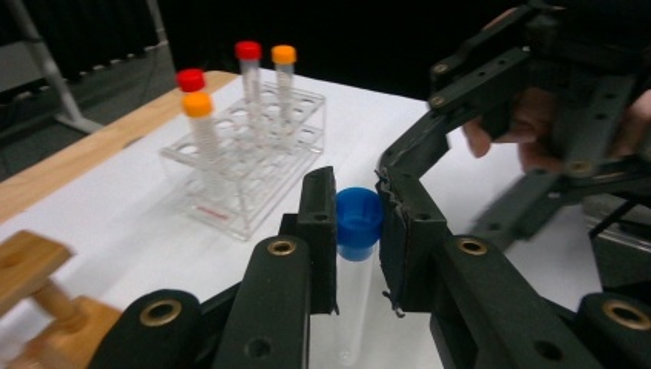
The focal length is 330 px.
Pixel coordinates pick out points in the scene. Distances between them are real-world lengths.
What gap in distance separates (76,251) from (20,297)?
135mm

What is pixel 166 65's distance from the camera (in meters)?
2.193

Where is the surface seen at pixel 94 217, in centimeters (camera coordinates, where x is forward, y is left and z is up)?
(31.4, 21.9, -3.1)

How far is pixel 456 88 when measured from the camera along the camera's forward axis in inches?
6.36

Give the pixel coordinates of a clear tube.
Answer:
(353, 295)

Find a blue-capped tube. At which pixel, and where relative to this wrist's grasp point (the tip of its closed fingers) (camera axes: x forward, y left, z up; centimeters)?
(358, 254), offset (-1.7, 0.0, -1.2)

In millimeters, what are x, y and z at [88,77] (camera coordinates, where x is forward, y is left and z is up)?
(2009, 1442, 654)

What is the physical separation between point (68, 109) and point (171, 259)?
165.6cm

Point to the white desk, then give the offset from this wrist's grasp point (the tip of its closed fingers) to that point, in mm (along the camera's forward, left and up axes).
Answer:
[154,223], offset (197, 170, -28)

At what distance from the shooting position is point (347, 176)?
36.8 cm

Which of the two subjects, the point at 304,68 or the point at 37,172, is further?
the point at 304,68

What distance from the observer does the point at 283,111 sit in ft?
1.103

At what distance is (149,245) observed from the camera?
0.291m

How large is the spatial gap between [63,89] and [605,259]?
2204 millimetres

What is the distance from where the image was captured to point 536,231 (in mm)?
125

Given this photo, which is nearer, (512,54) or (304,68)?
(512,54)

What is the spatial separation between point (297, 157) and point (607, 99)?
29.0 centimetres

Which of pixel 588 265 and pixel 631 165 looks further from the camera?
pixel 588 265

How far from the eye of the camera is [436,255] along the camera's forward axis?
7.1 centimetres

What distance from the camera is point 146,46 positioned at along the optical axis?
2.313m
